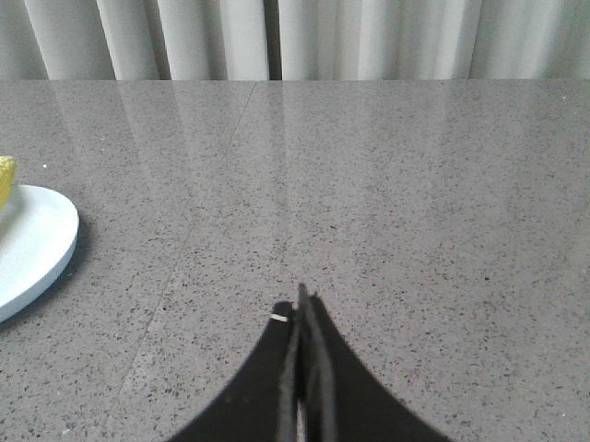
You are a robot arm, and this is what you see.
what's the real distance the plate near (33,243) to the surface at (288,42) roughly 457 millimeters
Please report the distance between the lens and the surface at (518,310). roughly 310 millimeters
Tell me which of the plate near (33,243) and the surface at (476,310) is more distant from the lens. the plate near (33,243)
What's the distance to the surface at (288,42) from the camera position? roughly 677 millimeters
